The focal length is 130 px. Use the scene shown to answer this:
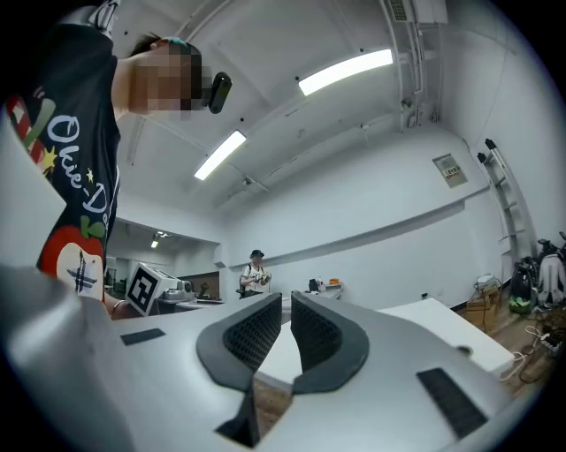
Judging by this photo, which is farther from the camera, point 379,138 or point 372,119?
point 379,138

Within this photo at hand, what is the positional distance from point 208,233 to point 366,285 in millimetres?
3605

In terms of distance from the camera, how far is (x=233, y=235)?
11.371ft

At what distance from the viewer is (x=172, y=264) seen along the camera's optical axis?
5.188 m

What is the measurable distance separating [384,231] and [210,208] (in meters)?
4.019

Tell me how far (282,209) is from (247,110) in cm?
190.6

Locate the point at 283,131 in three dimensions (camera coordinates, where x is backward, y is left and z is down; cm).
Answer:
(-208.5, 0.2, -166.3)

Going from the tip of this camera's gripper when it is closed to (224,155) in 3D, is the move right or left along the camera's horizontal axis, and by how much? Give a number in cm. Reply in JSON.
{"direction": "left", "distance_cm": 91.5}

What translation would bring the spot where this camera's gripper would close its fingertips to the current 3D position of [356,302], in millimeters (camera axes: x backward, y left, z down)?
(-1571, -1090, 1083)

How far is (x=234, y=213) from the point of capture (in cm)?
367.6

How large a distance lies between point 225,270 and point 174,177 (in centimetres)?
268.2

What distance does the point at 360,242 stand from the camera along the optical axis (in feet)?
6.134

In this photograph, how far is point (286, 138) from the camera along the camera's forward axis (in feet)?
7.234

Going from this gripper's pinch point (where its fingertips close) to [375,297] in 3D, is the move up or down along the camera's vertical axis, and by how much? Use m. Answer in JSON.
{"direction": "down", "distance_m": 0.966}

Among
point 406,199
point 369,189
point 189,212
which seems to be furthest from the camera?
point 189,212

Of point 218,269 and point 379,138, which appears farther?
point 218,269

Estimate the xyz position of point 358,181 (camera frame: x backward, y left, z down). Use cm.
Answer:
(-200.7, -125.3, -74.3)

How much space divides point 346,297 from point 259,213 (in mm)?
2449

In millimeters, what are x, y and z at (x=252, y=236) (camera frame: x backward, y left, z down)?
(-3058, 722, 243)

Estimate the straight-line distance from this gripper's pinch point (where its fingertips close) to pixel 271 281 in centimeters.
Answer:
270.6

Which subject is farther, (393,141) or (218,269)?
(218,269)

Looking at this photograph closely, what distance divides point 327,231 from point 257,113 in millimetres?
2239

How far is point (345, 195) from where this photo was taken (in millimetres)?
2089

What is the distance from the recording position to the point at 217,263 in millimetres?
3357

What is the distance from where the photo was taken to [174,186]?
8.934 ft

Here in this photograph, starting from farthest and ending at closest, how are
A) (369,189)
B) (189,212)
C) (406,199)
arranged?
(189,212)
(369,189)
(406,199)

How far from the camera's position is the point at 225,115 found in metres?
1.684
